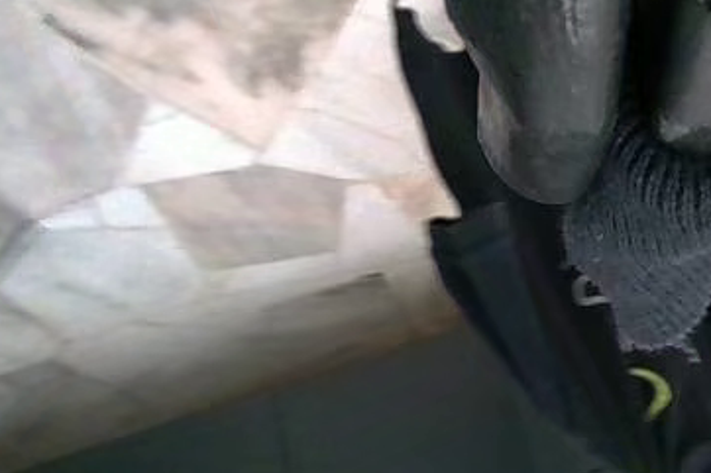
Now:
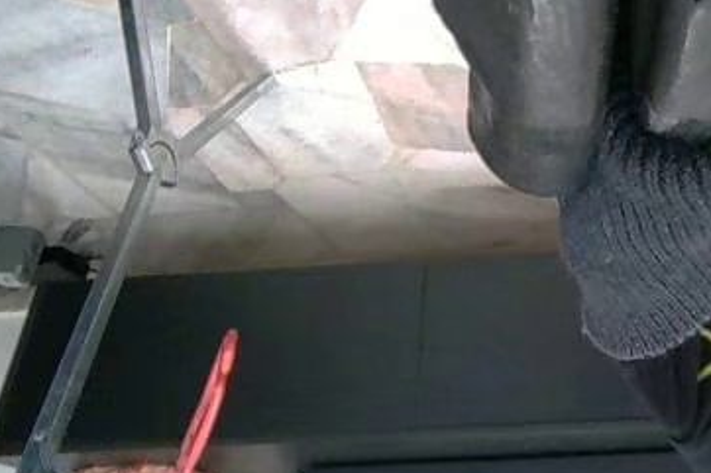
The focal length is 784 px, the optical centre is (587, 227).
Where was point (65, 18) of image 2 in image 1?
out of view
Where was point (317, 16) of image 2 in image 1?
[87, 141]
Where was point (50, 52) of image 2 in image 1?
out of view
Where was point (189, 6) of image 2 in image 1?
out of view
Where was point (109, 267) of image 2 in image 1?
out of view
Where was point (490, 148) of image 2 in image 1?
on the gripper
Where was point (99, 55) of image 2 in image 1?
out of view
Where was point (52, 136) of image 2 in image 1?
out of view
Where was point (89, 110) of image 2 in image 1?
out of view
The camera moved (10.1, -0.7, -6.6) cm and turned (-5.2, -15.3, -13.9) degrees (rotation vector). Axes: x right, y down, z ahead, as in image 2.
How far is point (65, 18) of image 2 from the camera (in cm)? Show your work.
Match in image 1: out of view, so can't triangulate
Estimated depth ≈ 119.4 cm
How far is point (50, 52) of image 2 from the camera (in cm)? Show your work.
Match in image 1: out of view, so can't triangulate
Estimated depth ≈ 125.6 cm
